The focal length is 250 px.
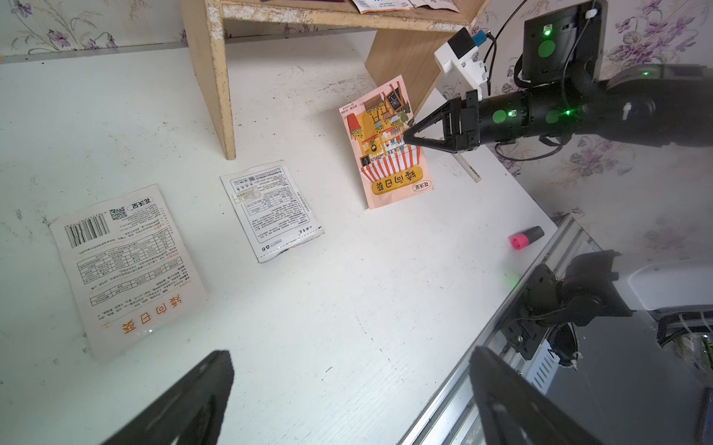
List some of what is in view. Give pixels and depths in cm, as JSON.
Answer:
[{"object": "table", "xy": [347, 308], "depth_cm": 36.4}, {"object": "seed bag", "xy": [385, 153], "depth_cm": 39.8}]

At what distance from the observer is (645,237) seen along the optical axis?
569 millimetres

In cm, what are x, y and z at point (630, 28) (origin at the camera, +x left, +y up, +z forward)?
(-53.4, 34.4, 48.0)

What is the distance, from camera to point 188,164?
1.243 ft

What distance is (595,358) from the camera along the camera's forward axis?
0.47m

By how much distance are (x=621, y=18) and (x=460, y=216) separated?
46.6cm

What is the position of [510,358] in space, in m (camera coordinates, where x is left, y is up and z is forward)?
(-0.262, -0.217, 0.414)

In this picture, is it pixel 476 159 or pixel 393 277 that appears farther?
pixel 476 159

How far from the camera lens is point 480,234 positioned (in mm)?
515

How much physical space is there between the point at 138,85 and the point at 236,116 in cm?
15.2

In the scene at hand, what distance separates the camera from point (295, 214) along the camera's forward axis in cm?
39.8

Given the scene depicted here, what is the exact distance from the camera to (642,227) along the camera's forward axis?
0.57 meters

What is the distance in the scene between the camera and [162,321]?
28.8 cm

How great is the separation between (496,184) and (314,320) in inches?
20.60

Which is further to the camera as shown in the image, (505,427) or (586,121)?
(586,121)

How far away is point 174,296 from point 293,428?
0.20 m

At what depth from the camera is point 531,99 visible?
0.992 ft

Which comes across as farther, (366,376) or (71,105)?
(71,105)
